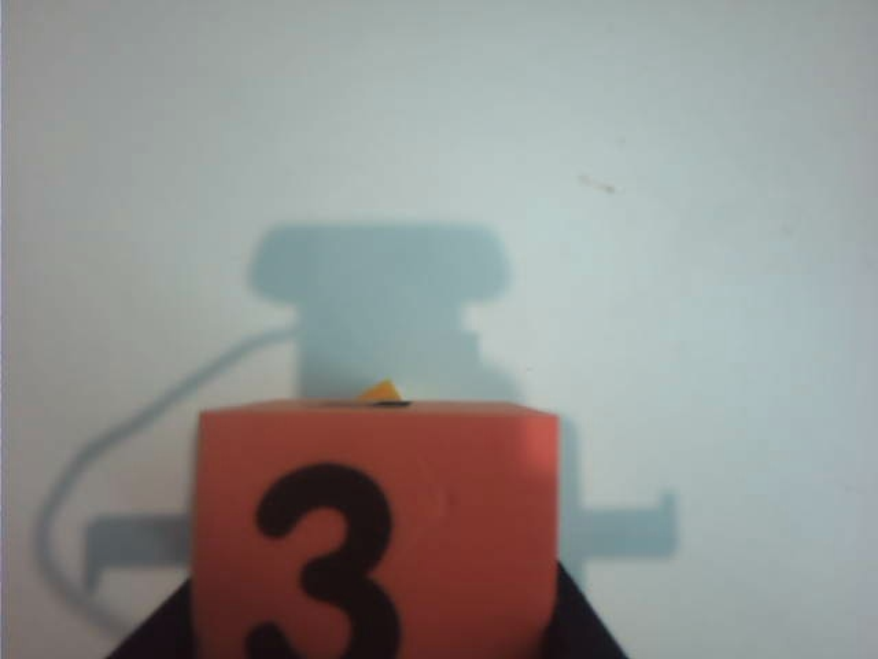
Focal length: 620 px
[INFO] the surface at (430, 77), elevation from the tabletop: 0.0 centimetres
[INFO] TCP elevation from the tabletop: 11.1 centimetres
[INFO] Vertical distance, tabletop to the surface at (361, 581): 12.4 centimetres
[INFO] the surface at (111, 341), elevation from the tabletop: 0.0 centimetres
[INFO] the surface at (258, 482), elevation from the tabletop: 12.4 centimetres
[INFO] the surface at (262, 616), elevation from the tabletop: 12.3 centimetres
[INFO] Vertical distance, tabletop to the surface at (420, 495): 12.5 centimetres
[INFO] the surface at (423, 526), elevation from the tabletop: 12.4 centimetres
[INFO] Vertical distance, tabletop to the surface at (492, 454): 12.5 centimetres
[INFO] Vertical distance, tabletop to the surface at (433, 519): 12.5 centimetres
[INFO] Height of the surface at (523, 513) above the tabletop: 12.4 centimetres
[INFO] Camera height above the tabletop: 21.1 centimetres
